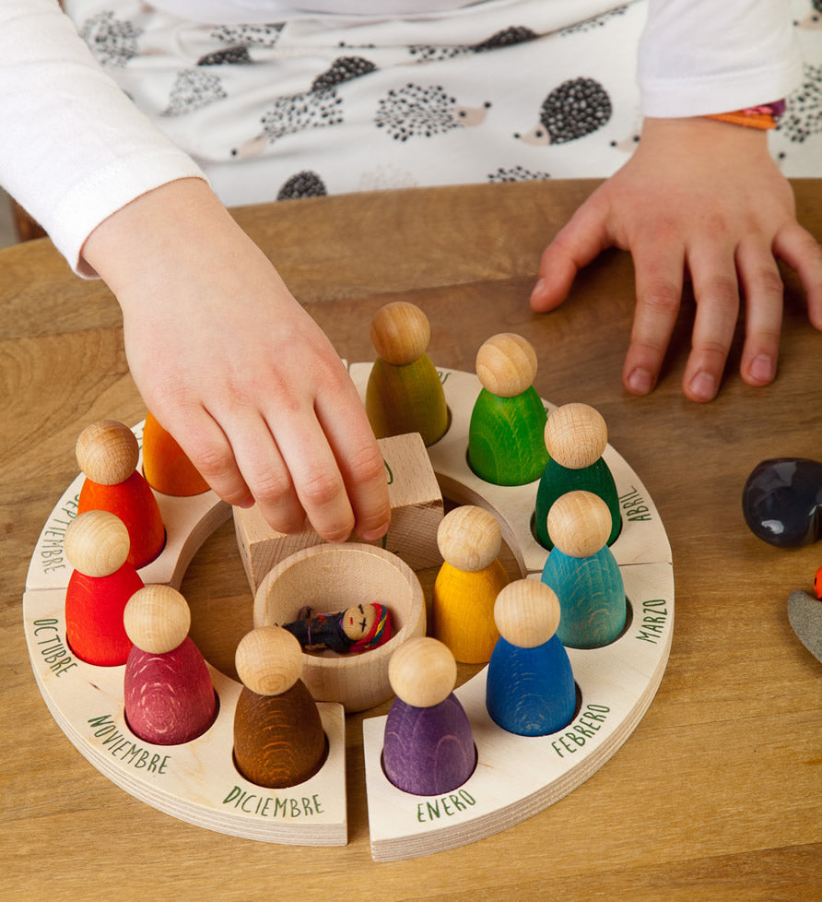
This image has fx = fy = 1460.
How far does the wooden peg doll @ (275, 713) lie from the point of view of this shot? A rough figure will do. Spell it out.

Sixty centimetres.

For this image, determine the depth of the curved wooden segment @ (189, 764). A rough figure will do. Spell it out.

Sixty-three centimetres.

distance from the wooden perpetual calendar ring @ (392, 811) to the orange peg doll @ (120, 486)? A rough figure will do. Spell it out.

Twenty-one centimetres.

